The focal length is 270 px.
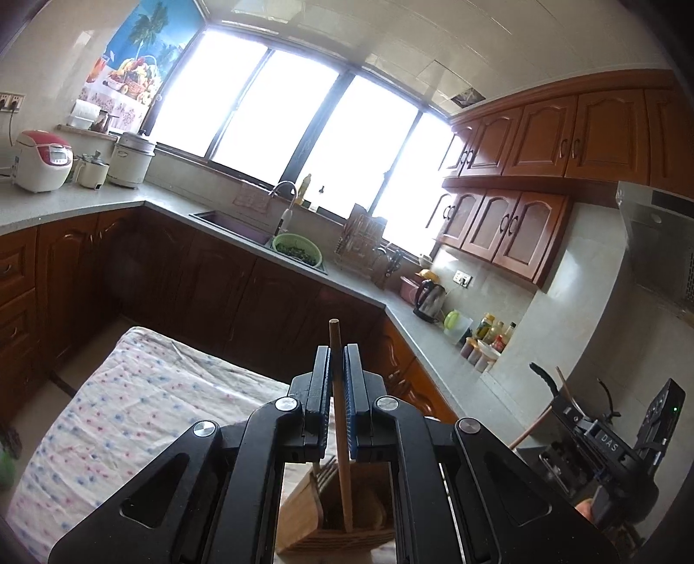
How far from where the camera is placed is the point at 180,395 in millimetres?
356

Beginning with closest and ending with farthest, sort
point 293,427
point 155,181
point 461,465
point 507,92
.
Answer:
point 461,465 → point 293,427 → point 507,92 → point 155,181

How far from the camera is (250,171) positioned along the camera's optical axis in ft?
5.84

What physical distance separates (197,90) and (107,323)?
1799 millimetres

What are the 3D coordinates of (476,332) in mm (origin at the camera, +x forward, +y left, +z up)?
(1266, -753, -253)

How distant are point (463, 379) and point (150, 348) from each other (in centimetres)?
97.0

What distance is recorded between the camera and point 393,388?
1.02 m

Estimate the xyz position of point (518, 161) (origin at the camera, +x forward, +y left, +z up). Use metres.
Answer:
(0.955, -0.878, 0.587)

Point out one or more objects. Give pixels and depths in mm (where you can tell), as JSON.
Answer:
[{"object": "wooden utensil holder", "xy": [304, 512], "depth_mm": 186}, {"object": "wooden chopstick", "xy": [341, 434]}]

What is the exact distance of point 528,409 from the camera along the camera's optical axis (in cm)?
68.1

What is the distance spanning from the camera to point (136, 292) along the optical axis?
118.5cm

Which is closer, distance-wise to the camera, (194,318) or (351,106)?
(194,318)

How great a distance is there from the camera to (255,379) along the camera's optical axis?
0.49m

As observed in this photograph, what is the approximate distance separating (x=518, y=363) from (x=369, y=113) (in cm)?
191.4

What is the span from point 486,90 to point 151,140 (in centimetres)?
198.9

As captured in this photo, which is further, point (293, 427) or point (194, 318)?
point (194, 318)

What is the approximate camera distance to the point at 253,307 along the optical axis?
4.282 ft

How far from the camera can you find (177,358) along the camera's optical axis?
0.42 meters
